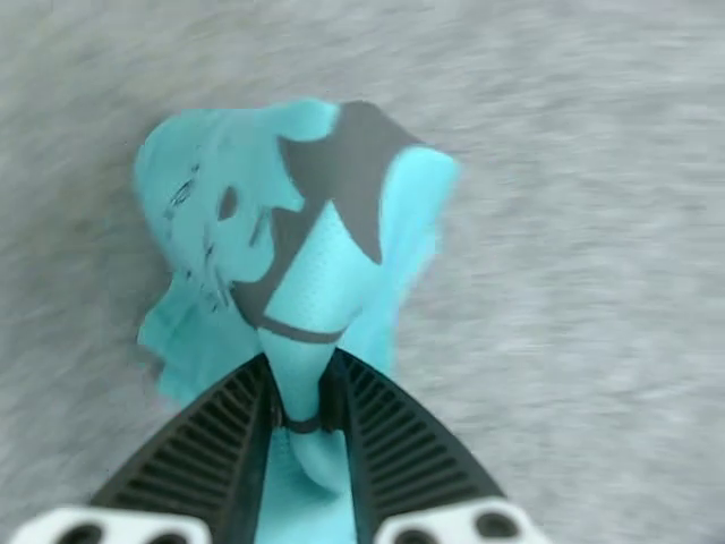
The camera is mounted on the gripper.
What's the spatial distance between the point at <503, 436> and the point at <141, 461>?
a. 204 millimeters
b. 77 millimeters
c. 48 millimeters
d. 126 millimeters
a. 204 millimeters
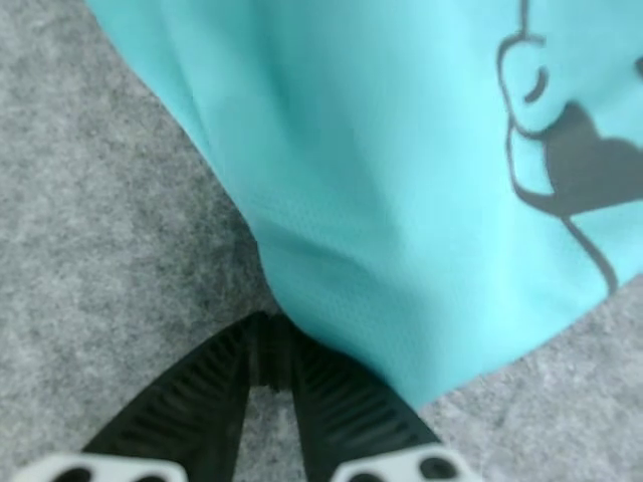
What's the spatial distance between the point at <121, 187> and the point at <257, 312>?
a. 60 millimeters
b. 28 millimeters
a. 60 millimeters
